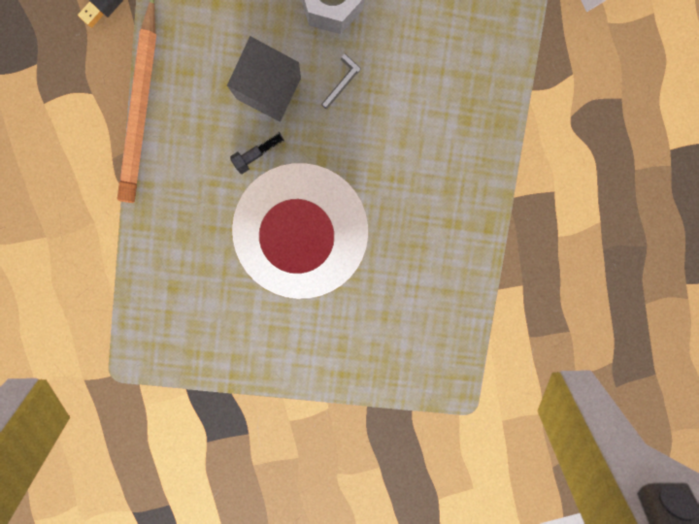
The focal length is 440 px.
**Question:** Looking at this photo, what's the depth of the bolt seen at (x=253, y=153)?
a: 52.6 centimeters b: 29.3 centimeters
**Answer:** b

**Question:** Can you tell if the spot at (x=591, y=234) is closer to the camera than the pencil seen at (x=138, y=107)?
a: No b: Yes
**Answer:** a

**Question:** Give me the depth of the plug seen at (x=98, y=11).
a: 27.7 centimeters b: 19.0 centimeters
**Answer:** a

